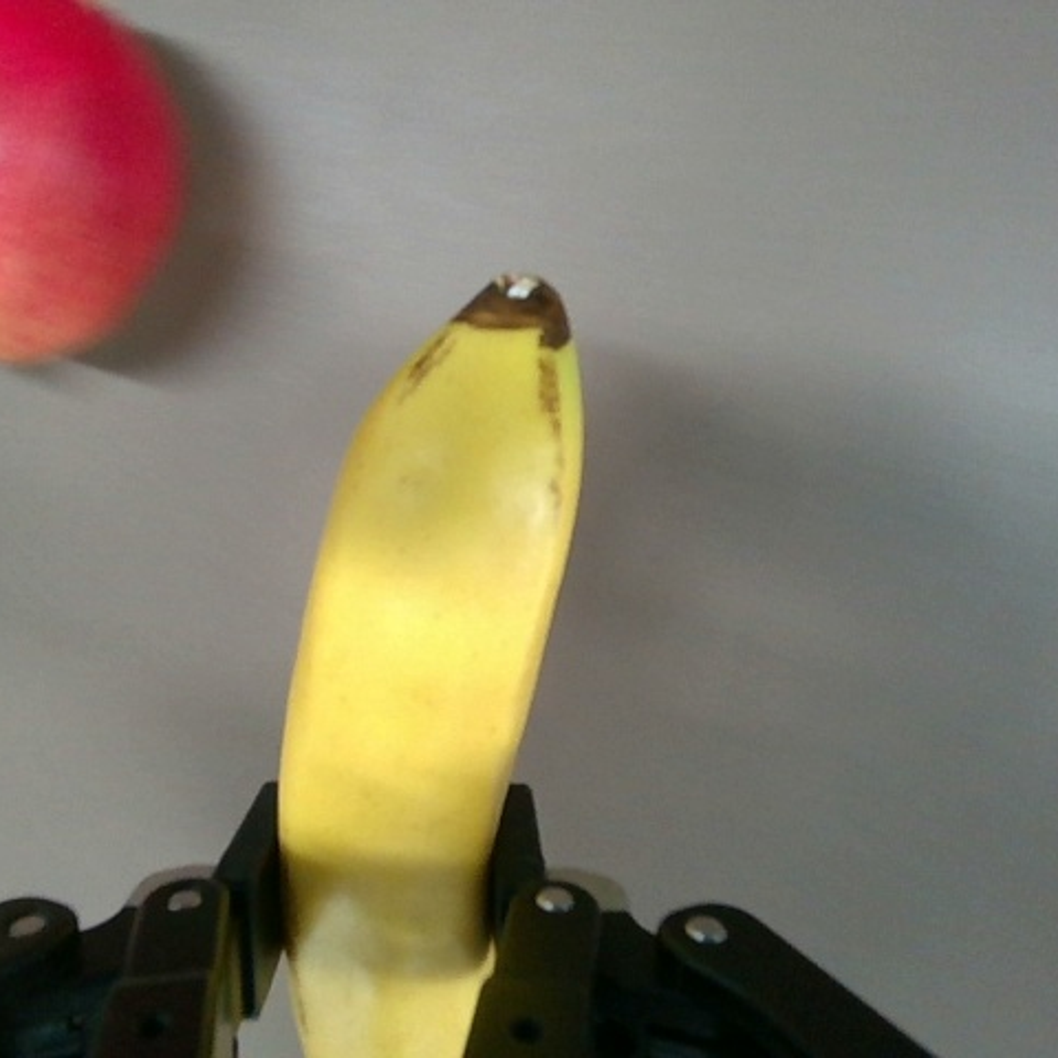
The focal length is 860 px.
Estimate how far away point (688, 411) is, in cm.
20.7
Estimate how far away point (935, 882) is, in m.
0.232
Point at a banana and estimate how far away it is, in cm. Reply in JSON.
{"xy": [441, 563], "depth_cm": 11.2}
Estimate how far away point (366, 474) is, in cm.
11.4
